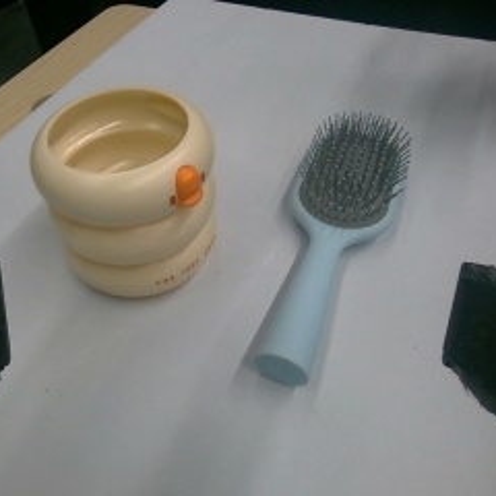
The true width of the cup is 10 cm.
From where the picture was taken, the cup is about 22 cm away.
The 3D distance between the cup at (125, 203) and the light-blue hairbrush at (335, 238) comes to 14 cm.
